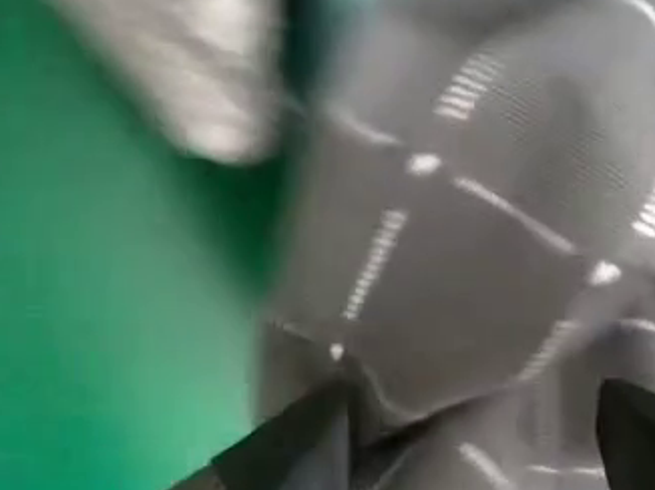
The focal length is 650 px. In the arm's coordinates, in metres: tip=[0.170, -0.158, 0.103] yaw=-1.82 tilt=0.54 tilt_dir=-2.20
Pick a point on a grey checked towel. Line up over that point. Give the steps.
Grey checked towel: at (573, 197)
Where the gripper would land: (452, 376)
Error right in the picture ≈ 0.021 m
Error up in the picture ≈ 0.031 m
Picture right, in the arm's axes = (cos(yaw), sin(yaw)) = (cos(-1.82), sin(-1.82)) = (-0.247, -0.969)
Picture up, in the arm's axes = (-sin(yaw), cos(yaw)) = (0.969, -0.247)
Move = error right · picture right + error up · picture up = 0.021 · (-0.247, -0.969) + 0.031 · (0.969, -0.247) = (0.025, -0.028) m
Target = tip + move = (0.170, -0.158) + (0.025, -0.028) = (0.195, -0.186) m
Length of the move = √(0.025² + (-0.028)²) = 0.038 m
Lined up before moving (within 0.02 m)? 0.038 ≥ 0.02, so no
